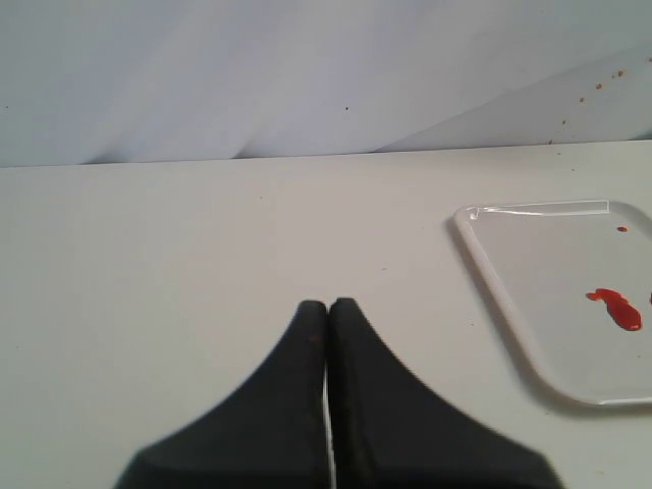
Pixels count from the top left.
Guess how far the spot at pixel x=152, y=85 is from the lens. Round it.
around 57 cm

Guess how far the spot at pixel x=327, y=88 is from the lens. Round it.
around 60 cm

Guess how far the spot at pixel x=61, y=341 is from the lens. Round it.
around 39 cm

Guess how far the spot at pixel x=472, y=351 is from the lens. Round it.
around 37 cm

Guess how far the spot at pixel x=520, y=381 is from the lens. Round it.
around 35 cm

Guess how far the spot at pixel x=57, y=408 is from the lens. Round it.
around 34 cm

